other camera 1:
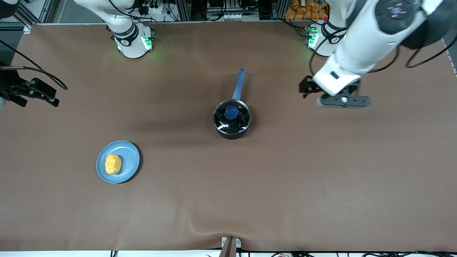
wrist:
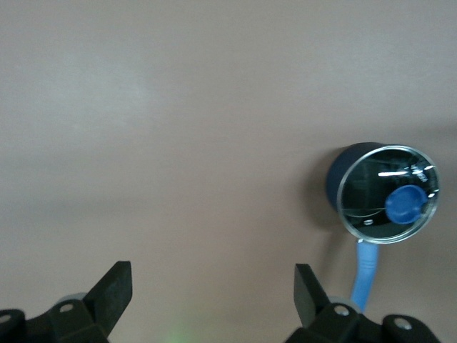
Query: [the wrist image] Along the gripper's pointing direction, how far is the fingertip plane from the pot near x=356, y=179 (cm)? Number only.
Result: 35.1
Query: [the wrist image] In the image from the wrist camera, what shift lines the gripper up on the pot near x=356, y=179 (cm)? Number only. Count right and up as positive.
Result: 24.3, 2.2
